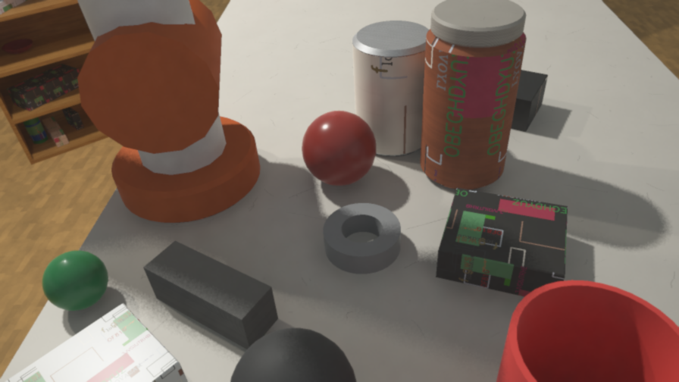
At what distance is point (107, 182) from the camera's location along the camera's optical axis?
185.1cm

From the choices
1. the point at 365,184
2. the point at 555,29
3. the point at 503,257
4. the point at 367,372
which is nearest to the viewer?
the point at 367,372

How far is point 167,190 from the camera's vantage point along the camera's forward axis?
0.431 meters

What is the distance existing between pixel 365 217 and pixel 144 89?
0.193 meters

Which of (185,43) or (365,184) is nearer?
(185,43)

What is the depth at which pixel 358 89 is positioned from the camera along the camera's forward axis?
48.3 cm

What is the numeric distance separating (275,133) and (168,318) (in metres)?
0.243

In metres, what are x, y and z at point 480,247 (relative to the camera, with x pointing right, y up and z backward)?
(0.099, -0.040, -0.367)

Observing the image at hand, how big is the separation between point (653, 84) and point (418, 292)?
1.352 feet

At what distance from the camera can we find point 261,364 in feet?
0.858

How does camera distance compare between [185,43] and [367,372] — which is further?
[185,43]

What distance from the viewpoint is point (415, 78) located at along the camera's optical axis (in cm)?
45.7

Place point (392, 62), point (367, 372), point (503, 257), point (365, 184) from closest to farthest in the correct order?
point (367, 372) < point (503, 257) < point (392, 62) < point (365, 184)

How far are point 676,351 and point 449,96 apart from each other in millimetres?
243

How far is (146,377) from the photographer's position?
0.305 metres

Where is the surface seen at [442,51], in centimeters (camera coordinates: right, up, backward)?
(7.7, 10.4, -39.0)

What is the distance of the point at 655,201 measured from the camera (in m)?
0.437

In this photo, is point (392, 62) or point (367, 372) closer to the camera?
point (367, 372)

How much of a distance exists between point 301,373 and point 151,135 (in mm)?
235

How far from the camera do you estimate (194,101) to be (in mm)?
392

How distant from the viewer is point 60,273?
0.357 m

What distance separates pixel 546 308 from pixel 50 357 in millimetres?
287

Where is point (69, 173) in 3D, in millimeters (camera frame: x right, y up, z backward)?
(-986, 62, -1905)
